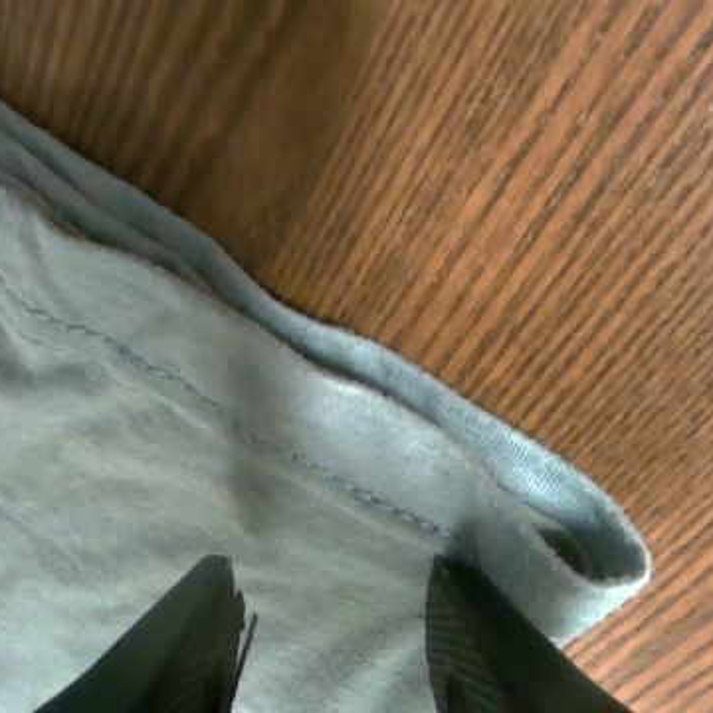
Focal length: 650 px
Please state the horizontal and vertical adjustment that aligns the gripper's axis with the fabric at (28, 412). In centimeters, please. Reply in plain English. Relative to where the gripper currently aims, the fabric at (28, 412) lies 5.4 centimetres left and 1.4 centimetres up.
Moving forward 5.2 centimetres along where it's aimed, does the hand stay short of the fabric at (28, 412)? No.
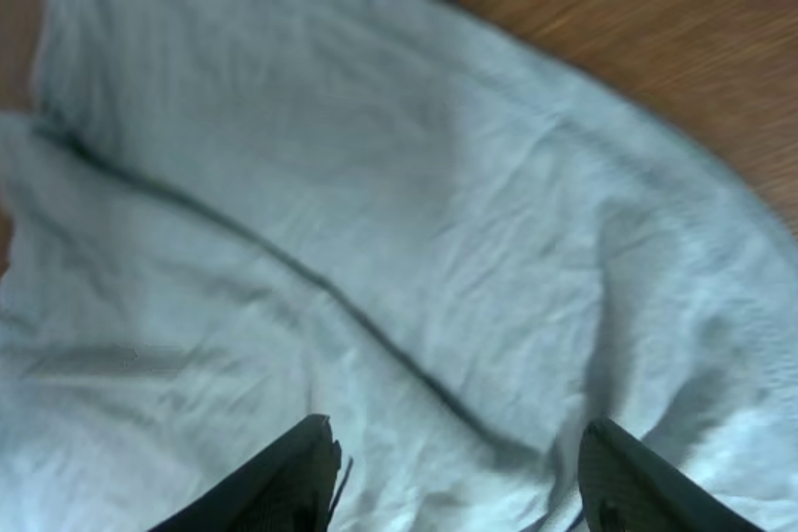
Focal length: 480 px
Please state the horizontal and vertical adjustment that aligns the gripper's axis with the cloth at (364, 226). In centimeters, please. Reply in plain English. Relative to where the gripper currently aims, the cloth at (364, 226) lies 3.8 centimetres left and 0.4 centimetres up.
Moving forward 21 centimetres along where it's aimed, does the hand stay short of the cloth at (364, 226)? No.
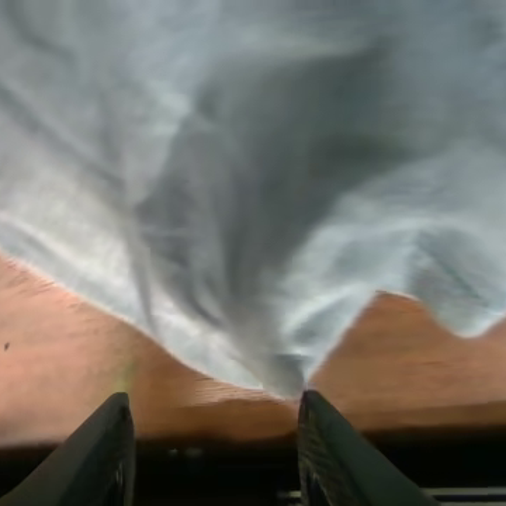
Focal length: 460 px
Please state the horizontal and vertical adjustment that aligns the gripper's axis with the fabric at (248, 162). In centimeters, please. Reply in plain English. Relative to where the gripper currently aims, the fabric at (248, 162) lies 0.8 centimetres right and 4.3 centimetres up.
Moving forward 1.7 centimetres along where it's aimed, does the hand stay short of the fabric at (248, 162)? Yes.
